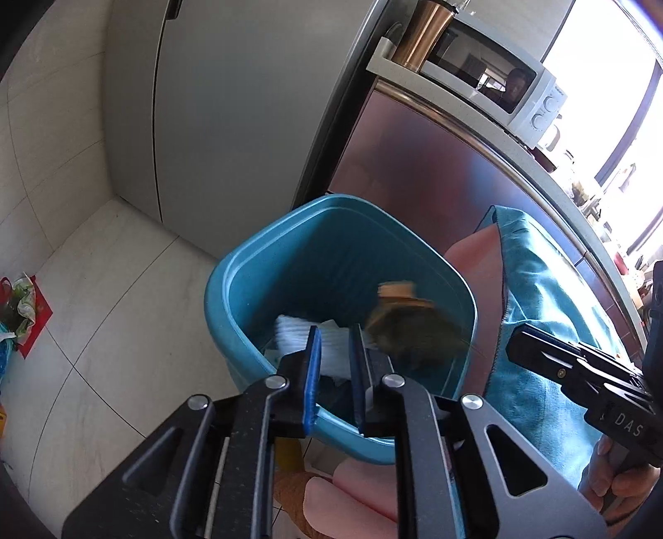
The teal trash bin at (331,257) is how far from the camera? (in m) ~0.258 m
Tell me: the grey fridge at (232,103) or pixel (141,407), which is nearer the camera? the grey fridge at (232,103)
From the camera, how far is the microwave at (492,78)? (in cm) ~39.2 cm
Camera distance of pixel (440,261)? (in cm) ~21.1 cm
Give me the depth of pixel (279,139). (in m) ~0.420 m
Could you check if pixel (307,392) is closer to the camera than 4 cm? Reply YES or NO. NO
